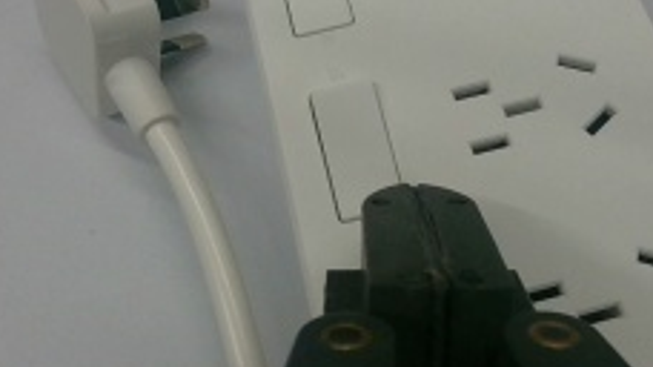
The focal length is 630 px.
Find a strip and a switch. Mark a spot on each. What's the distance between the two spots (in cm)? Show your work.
Strip: pixel (554, 30), depth ≈ 13.6 cm
Switch: pixel (350, 150), depth ≈ 12.9 cm
Offset in the image plane ≈ 5.2 cm
Depth offset = 13.6 − 12.9 = 0.7 cm
Total distance = √(offset in the image plane² + depth offset²) = √(5.2² + 0.7²) = 5.2 cm
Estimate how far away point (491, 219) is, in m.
0.122
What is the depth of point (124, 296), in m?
0.146
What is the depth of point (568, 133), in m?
0.128
